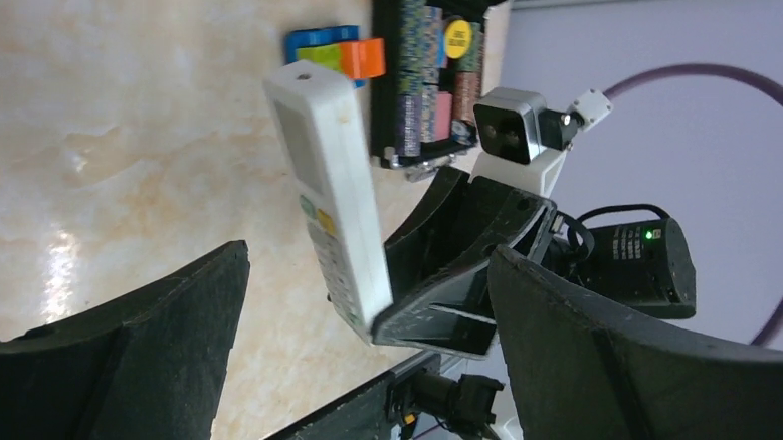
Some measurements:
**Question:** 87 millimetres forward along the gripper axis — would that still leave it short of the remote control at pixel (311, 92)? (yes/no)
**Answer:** No

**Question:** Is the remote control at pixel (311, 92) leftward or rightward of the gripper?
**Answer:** Left

